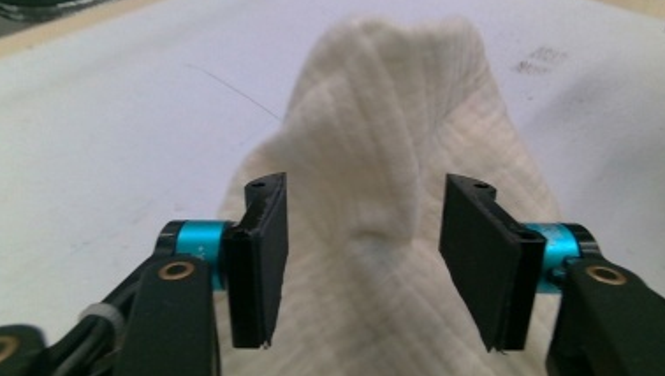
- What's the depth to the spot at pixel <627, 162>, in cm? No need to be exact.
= 22
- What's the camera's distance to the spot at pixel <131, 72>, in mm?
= 270
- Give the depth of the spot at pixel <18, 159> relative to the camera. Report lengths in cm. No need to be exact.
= 21
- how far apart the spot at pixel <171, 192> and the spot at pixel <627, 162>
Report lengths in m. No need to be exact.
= 0.25
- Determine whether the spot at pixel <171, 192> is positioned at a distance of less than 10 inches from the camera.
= yes
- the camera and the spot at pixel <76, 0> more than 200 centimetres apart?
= no
